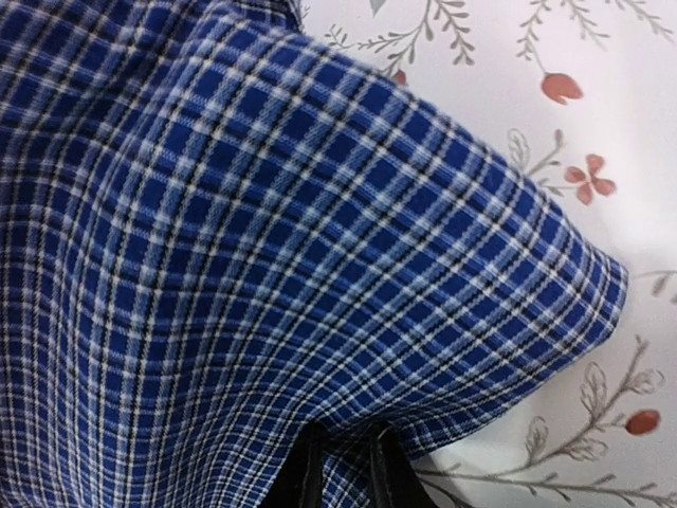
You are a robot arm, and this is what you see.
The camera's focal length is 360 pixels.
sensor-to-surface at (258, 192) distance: 5.6 cm
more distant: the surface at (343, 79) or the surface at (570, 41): The surface at (570, 41)
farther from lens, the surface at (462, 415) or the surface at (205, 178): The surface at (462, 415)
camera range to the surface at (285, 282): 6.7 cm
